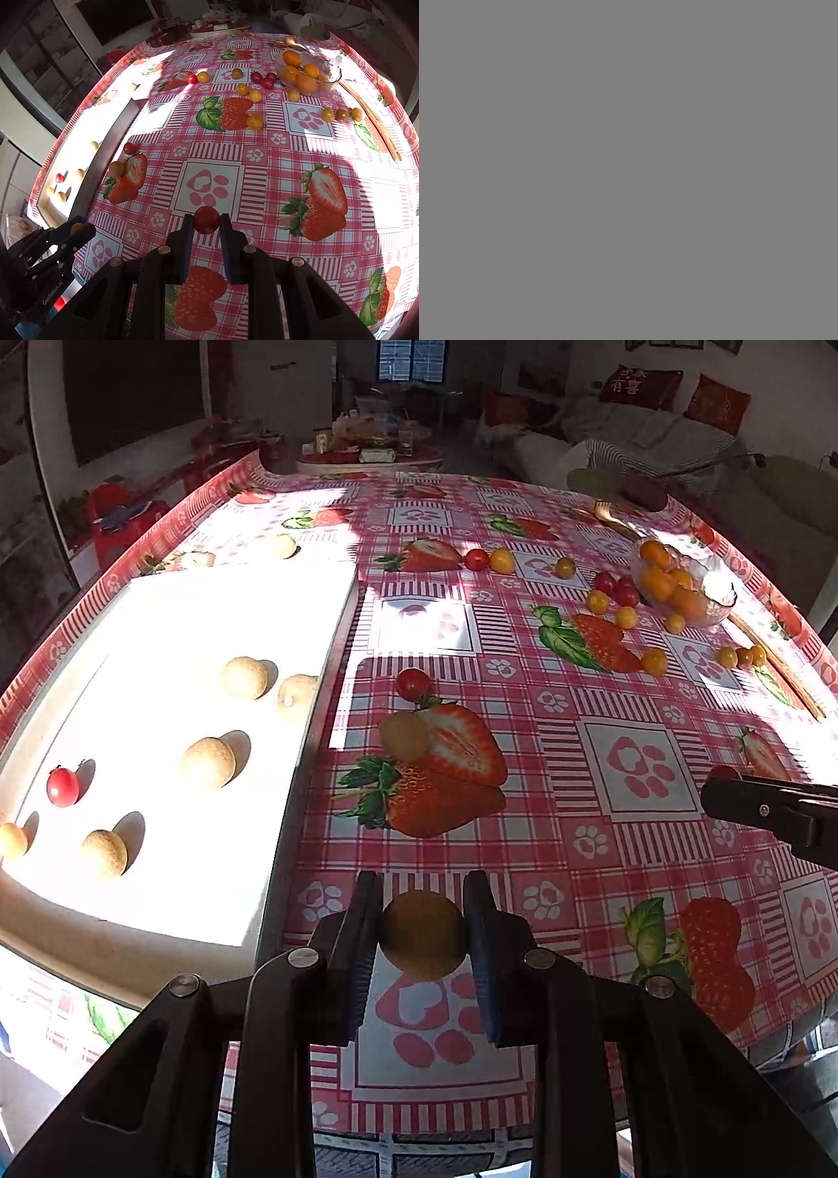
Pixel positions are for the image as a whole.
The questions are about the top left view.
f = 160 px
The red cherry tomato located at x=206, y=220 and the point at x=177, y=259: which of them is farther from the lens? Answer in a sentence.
It would be the red cherry tomato located at x=206, y=220.
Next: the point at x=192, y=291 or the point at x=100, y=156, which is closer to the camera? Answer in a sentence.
The point at x=192, y=291 is closest.
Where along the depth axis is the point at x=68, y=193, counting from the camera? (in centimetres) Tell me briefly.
Roughly 23.8 cm from the viewpoint.
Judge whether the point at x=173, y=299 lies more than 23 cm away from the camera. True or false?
false
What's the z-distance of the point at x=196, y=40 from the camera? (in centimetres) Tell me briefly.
45.5 cm or so.
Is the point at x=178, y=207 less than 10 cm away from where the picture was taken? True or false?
false
